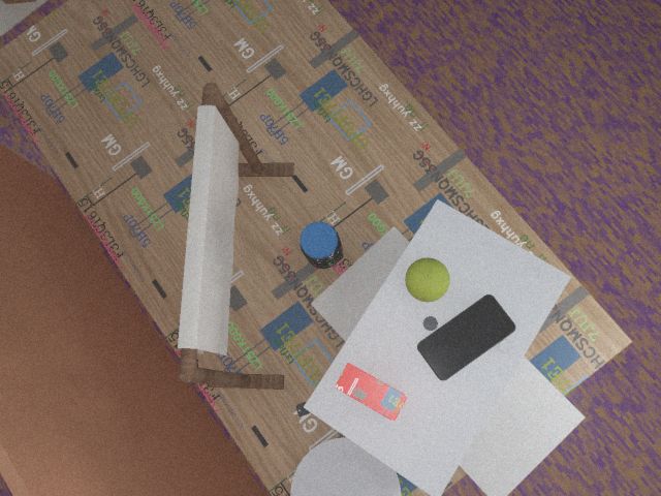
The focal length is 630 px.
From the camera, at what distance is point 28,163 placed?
2.02 meters

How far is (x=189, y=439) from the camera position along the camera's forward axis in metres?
1.61

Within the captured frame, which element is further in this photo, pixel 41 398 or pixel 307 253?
pixel 307 253

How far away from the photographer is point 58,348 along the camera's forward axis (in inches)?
50.20

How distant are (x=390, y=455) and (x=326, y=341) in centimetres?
41.0

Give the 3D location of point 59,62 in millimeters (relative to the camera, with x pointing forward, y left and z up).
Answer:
(1575, 673, 460)

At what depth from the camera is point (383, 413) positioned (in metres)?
0.81

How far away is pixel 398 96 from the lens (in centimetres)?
146.2

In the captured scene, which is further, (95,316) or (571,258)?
(571,258)

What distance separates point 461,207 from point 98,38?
0.98 metres

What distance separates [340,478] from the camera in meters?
1.28

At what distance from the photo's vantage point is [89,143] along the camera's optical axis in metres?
1.51

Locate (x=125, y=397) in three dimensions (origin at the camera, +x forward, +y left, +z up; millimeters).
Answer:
(1419, 459, -334)

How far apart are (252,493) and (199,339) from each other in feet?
3.19

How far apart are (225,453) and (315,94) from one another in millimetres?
1031

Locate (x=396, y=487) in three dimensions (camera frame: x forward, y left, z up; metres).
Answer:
(1.252, -0.129, -0.472)

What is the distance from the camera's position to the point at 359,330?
1017mm

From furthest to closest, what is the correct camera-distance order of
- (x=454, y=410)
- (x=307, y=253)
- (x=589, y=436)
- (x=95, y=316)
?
1. (x=589, y=436)
2. (x=95, y=316)
3. (x=307, y=253)
4. (x=454, y=410)

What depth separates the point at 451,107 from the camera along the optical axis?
82.45 inches

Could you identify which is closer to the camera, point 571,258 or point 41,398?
point 41,398

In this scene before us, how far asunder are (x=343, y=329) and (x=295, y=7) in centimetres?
78.9

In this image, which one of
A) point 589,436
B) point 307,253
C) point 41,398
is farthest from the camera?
point 589,436

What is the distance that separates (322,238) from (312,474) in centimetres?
47.9
